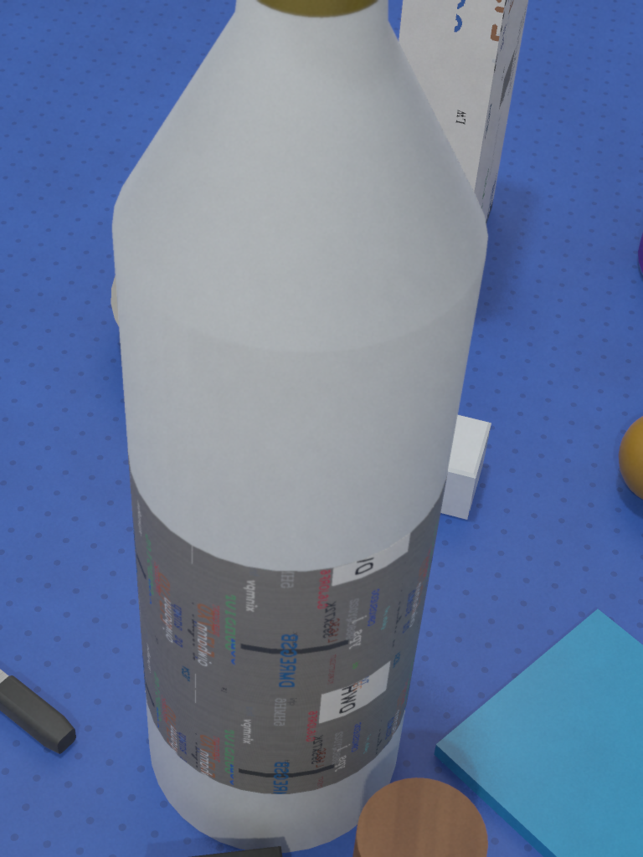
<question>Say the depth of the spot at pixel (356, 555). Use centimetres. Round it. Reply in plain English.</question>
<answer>Measured from the camera, the spot at pixel (356, 555) is 36 cm away.</answer>
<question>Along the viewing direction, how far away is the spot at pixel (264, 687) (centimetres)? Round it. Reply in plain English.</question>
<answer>Along the camera's viewing axis, the spot at pixel (264, 687) is 40 cm out.</answer>
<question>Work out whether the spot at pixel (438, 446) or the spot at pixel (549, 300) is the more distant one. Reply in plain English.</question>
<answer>Of the spot at pixel (438, 446) and the spot at pixel (549, 300), the camera is farther from the spot at pixel (549, 300).</answer>
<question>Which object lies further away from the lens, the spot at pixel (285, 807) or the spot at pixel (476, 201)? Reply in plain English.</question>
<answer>When the spot at pixel (285, 807) and the spot at pixel (476, 201) are compared by camera distance, the farther is the spot at pixel (285, 807).</answer>
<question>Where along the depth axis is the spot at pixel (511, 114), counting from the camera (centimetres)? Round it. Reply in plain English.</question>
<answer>The spot at pixel (511, 114) lies at roughly 77 cm from the camera.</answer>
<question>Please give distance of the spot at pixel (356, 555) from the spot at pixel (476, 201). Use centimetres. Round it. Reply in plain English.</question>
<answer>The vector from the spot at pixel (356, 555) to the spot at pixel (476, 201) has a length of 9 cm.</answer>
